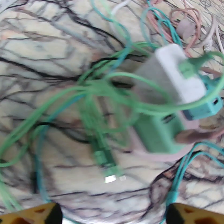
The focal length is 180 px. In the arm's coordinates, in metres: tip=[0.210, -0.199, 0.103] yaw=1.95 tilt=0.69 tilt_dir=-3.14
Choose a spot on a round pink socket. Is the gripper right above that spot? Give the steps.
Round pink socket: at (146, 155)
Spot straight below the gripper: (79, 181)
Gap right in the image ≈ 0.065 m
Gap up in the image ≈ 0.027 m
Image right, in the arm's axes = (cos(yaw), sin(yaw)) = (cos(1.95), sin(1.95)) = (-0.370, 0.929)
Image up, in the arm's axes = (-sin(yaw), cos(yaw)) = (-0.929, -0.370)
Move = gap right × image right + gap up × image up = 0.065 × (-0.370, 0.929) + 0.027 × (-0.929, -0.370) = (-0.049, 0.050) m
Goal = tip + move = (0.210, -0.199) + (-0.049, 0.050) = (0.161, -0.149) m
Distance to move = √((-0.049)² + 0.050²) = 0.070 m
Lined up (within 0.02 m)? 0.070 ≥ 0.02, so no
